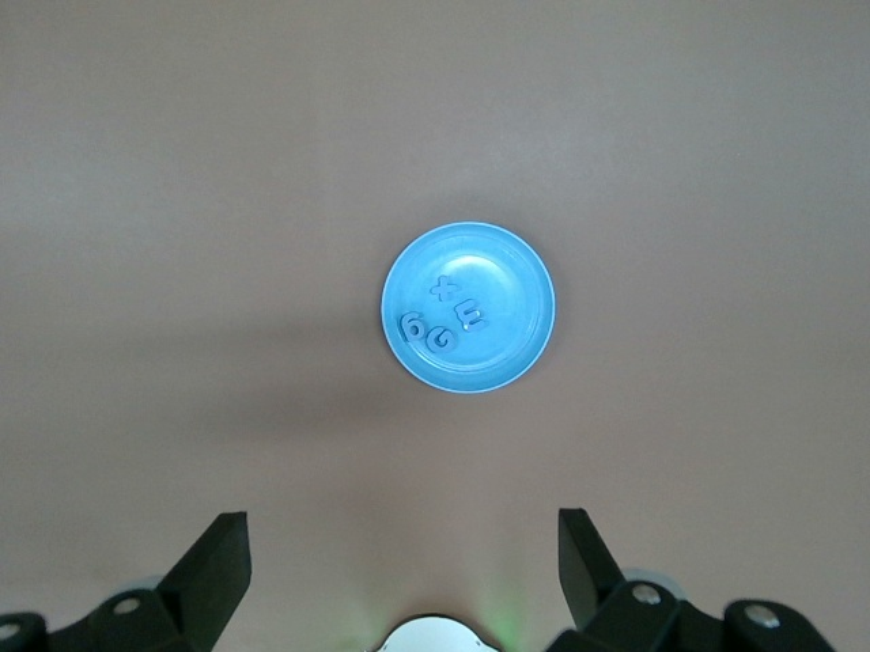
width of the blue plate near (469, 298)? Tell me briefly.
The blue plate near (469, 298) is roughly 19.7 centimetres across.

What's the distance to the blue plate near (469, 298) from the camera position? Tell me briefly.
The distance from the camera to the blue plate near (469, 298) is 61.3 centimetres.

